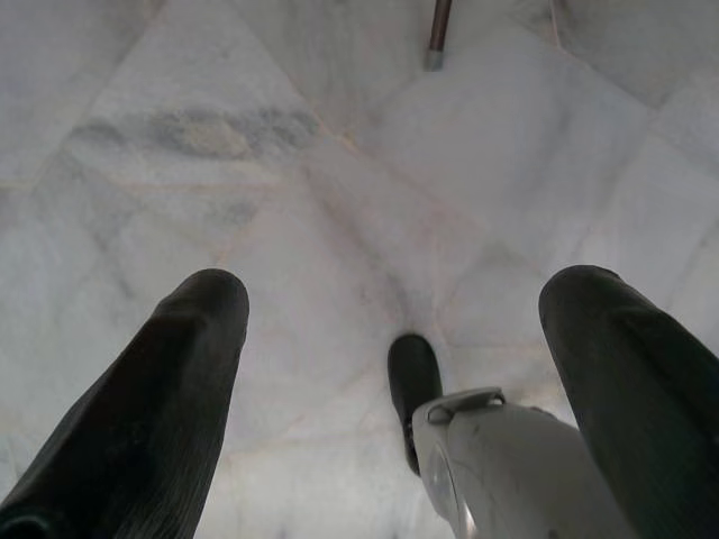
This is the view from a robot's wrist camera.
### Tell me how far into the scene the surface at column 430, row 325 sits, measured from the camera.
61.1 centimeters, roughly.

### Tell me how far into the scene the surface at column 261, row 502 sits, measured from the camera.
60.8 centimeters, roughly.

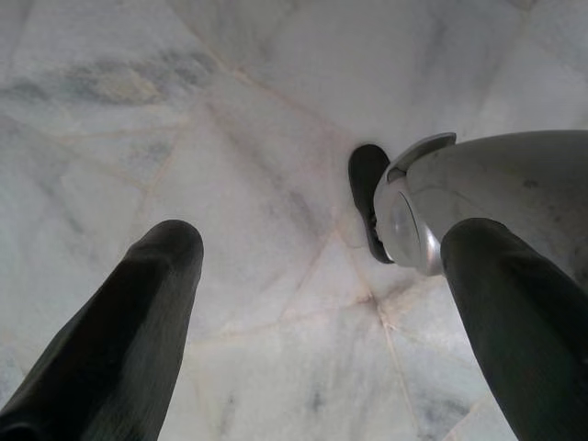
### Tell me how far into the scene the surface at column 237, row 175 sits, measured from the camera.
58.4 centimeters, roughly.

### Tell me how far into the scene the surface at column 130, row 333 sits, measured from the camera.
6.0 centimeters, roughly.

